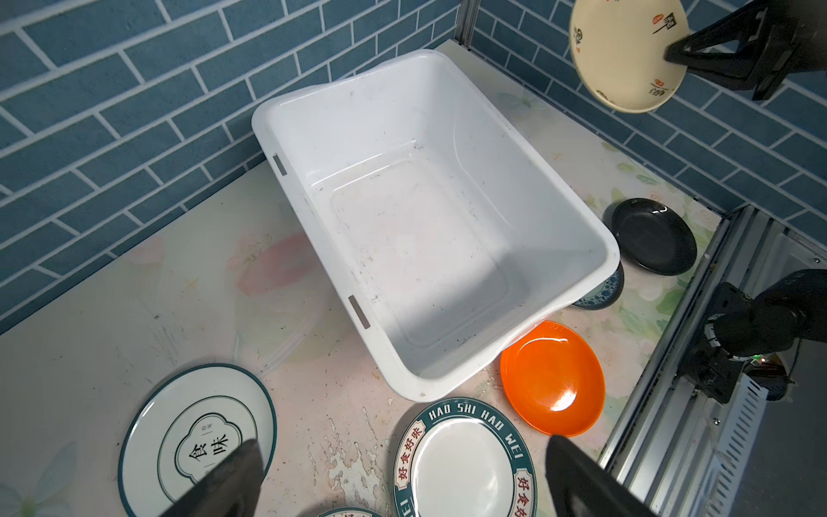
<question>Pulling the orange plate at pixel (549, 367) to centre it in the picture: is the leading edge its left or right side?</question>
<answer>left</answer>
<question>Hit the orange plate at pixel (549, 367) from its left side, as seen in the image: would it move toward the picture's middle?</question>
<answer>no</answer>
